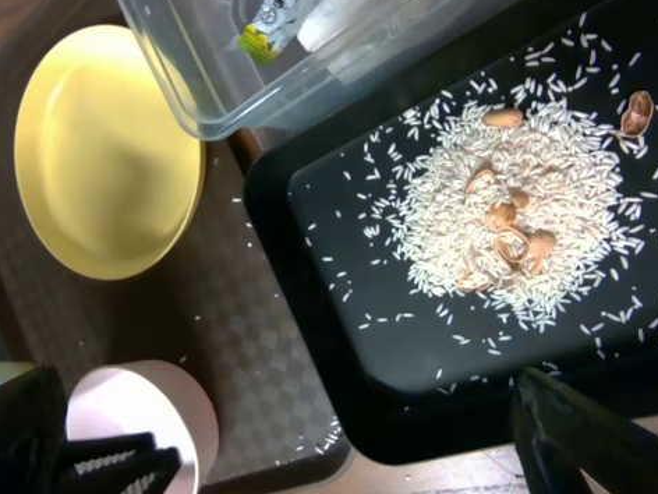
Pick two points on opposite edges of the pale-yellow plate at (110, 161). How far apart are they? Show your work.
Actual span ≈ 17.6 cm
Opposite edges: (40, 63), (161, 256)
Span in the image = √((161 - 40)² + (256 - 63)²) = 228 px
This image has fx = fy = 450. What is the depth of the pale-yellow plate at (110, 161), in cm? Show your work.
Distance = focal length × actual span / span in the image = 450 × 17.6 / 228 = 34.7 cm
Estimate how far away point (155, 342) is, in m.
0.353
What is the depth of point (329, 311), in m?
0.286
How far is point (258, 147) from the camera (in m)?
0.300
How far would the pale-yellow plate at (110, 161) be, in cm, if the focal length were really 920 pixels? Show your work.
Distance = focal length × actual span / span in the image = 920 × 17.6 / 228 = 71.0 cm
